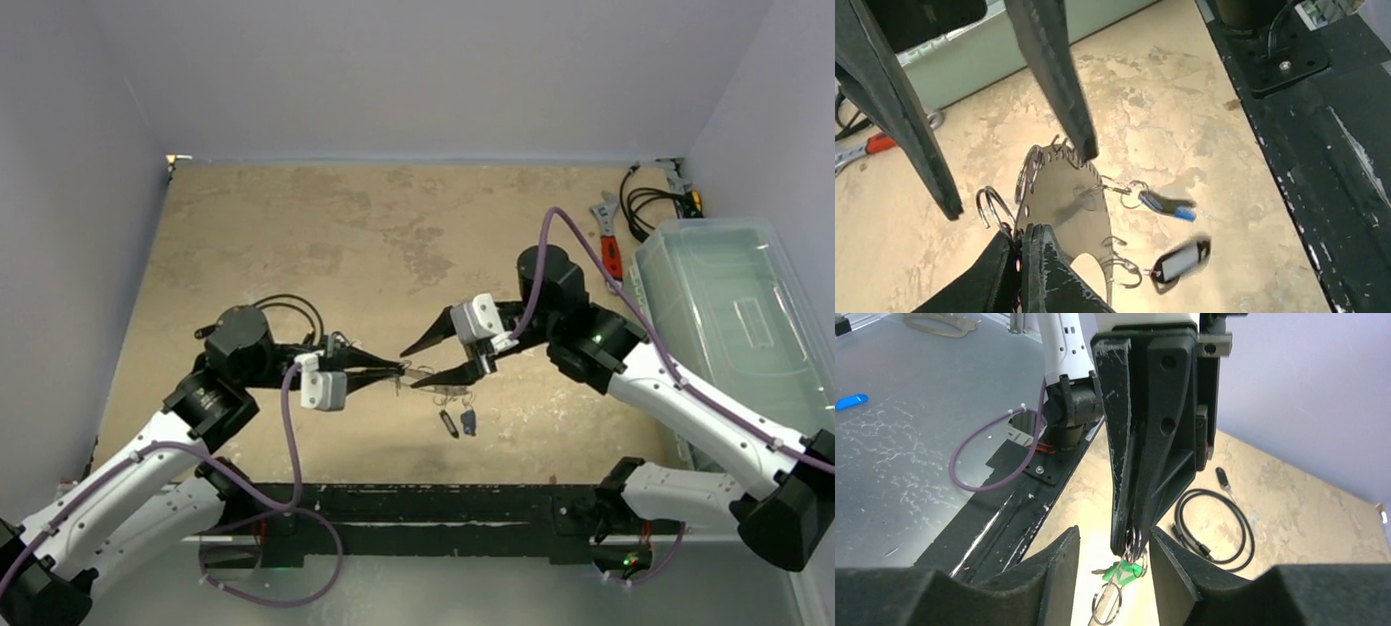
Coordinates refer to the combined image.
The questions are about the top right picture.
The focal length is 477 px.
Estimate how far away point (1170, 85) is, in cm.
50.5
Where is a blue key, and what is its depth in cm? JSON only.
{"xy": [1168, 207], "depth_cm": 42.6}
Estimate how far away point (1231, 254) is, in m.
0.376
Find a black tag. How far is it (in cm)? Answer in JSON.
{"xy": [1179, 262], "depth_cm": 39.0}
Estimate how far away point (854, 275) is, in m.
0.578
